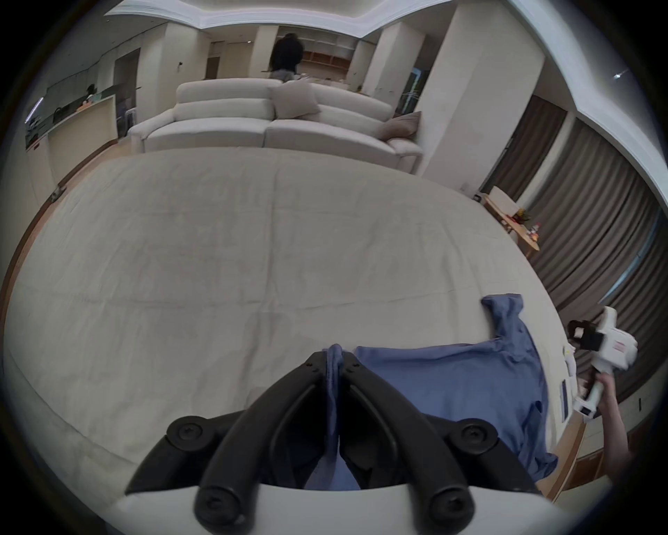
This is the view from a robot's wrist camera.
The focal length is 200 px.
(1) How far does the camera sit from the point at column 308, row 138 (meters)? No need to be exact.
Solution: 1.3
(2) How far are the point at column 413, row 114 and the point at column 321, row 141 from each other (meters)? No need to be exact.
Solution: 1.0
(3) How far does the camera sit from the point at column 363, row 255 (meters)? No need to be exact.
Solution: 0.3
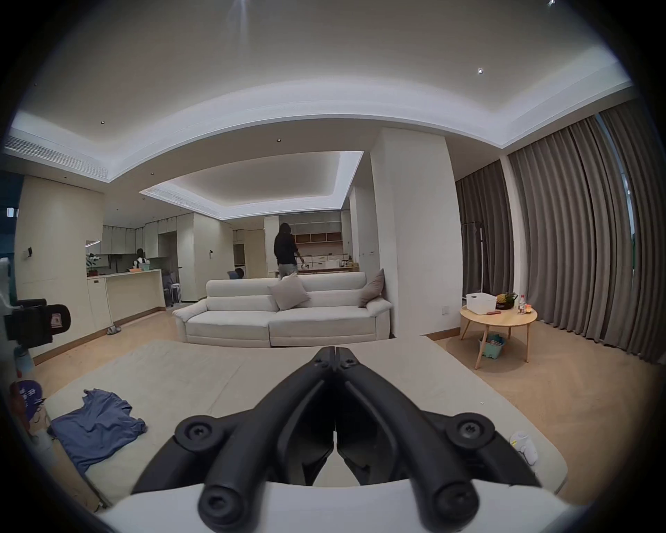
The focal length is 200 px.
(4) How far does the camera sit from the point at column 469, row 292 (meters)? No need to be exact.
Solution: 3.2
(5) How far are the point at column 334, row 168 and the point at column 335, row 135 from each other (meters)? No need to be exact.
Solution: 1.7
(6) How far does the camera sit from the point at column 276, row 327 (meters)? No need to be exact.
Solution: 2.0
